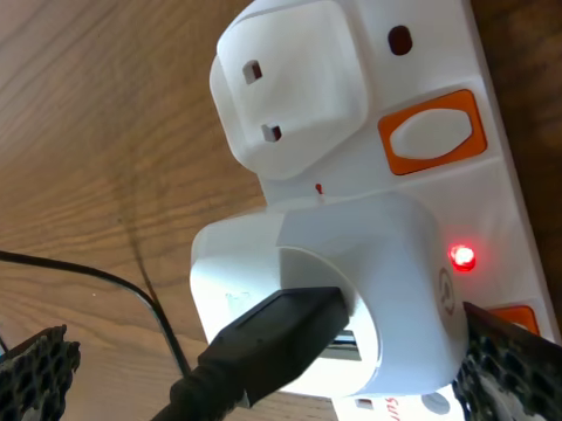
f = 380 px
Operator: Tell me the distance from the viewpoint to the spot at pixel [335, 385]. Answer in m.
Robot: The camera is 0.085 m from the spot at pixel [335, 385].
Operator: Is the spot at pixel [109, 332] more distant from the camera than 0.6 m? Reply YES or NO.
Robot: NO
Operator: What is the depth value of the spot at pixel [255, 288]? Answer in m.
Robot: Around 0.090 m.
